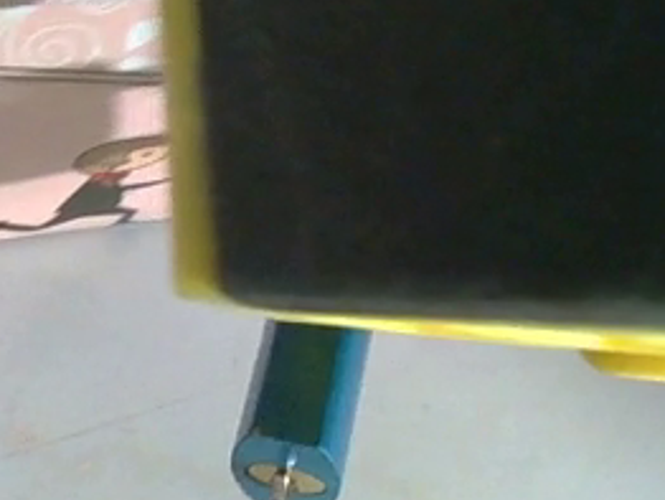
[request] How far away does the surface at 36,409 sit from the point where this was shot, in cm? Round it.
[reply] approximately 15 cm
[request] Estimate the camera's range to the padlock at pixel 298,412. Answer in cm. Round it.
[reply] approximately 9 cm
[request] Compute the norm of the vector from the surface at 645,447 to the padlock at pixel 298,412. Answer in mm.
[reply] approximately 100 mm
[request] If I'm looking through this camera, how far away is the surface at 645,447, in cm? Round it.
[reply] approximately 17 cm
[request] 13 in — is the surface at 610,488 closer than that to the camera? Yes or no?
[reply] yes
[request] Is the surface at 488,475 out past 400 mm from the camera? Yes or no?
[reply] no
